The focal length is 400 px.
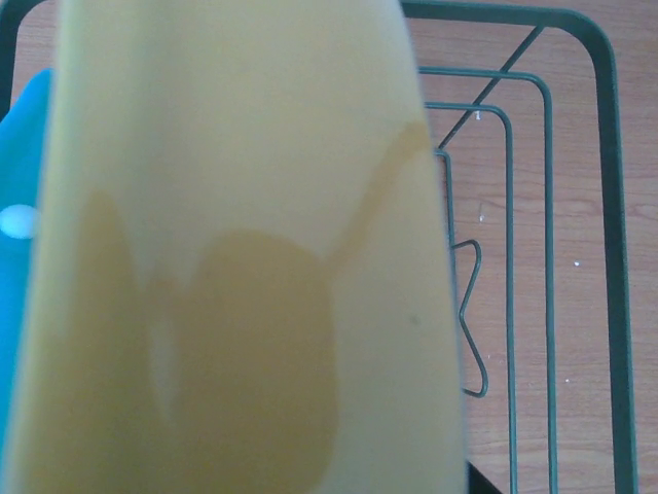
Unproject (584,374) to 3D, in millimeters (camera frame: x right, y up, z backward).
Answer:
(179, -90, -279)

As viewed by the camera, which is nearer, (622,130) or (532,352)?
(532,352)

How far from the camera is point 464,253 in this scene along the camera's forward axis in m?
0.283

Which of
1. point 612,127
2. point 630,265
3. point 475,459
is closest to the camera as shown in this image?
point 612,127

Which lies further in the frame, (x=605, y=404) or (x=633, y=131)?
(x=633, y=131)

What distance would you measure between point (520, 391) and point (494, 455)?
46 mm

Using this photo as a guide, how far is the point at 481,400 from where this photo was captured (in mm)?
272

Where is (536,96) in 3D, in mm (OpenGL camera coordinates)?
(157, 113, -302)

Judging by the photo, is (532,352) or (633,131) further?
(633,131)

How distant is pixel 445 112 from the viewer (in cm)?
29.6

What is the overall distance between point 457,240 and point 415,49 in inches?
5.73

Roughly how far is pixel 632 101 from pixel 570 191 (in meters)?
0.092

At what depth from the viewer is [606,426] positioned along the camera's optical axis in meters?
0.276

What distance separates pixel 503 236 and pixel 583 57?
6.26 inches

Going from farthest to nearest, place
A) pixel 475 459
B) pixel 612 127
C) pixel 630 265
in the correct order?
pixel 630 265 → pixel 475 459 → pixel 612 127

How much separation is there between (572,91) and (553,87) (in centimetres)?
1.5

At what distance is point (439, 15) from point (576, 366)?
24.7cm

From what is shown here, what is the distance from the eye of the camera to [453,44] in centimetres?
30.2

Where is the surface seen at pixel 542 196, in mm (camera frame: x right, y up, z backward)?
(157, 36, -293)

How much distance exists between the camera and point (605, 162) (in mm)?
172

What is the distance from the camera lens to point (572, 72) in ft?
1.006

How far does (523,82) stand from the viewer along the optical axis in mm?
303

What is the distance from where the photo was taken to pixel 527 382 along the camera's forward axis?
0.904 feet
